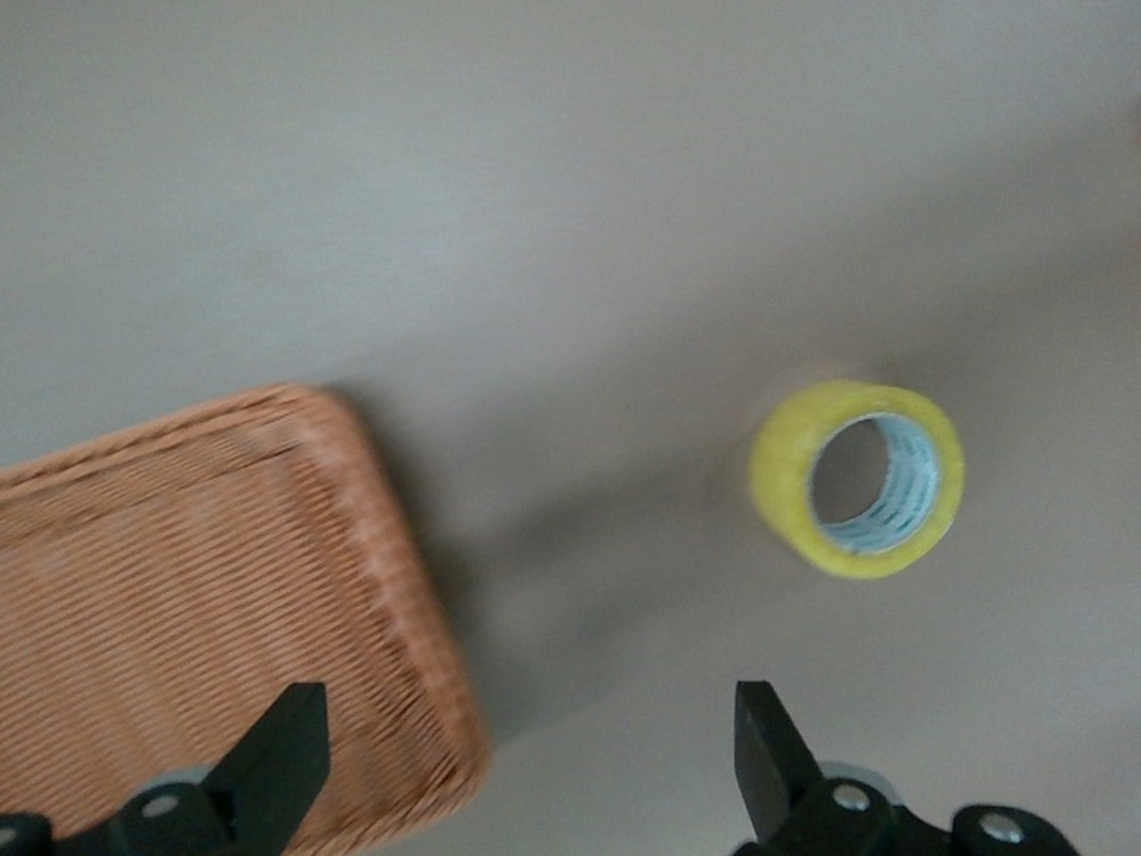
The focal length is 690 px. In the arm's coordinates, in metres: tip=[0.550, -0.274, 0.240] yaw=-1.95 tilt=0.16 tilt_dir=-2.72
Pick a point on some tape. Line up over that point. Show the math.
Tape: pixel (897, 530)
Where the gripper would land: (508, 463)
Gap right in the picture: about 0.221 m
Gap up in the picture: about -0.044 m
Picture right, in the arm's axes = (cos(yaw), sin(yaw)) = (cos(-1.95), sin(-1.95)) = (-0.370, -0.929)
Picture up, in the arm's axes = (-sin(yaw), cos(yaw)) = (0.929, -0.370)
Move = gap right * picture right + gap up * picture up = 0.221 * (-0.370, -0.929) + (-0.044) * (0.929, -0.370) = (-0.123, -0.189) m
Goal = tip + move = (0.550, -0.274) + (-0.123, -0.189) = (0.427, -0.463) m
Distance to move = sqrt((-0.123)^2 + (-0.189)^2) = 0.225 m
Already lined up (within 0.02 m)? 0.225 >= 0.02, so no
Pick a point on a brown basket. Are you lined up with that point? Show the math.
Brown basket: pixel (207, 557)
Where the gripper would land: (508, 463)
Gap right in the picture: about -0.168 m
Gap up in the picture: about -0.043 m
Picture right, in the arm's axes = (cos(yaw), sin(yaw)) = (cos(-1.95), sin(-1.95)) = (-0.370, -0.929)
Picture up, in the arm's axes = (-sin(yaw), cos(yaw)) = (0.929, -0.370)
Move = gap right * picture right + gap up * picture up = -0.168 * (-0.370, -0.929) + (-0.043) * (0.929, -0.370) = (0.022, 0.172) m
Goal = tip + move = (0.550, -0.274) + (0.022, 0.172) = (0.572, -0.102) m
Distance to move = sqrt(0.022^2 + 0.172^2) = 0.173 m
Lined up (within 0.02 m)? 0.173 >= 0.02, so no
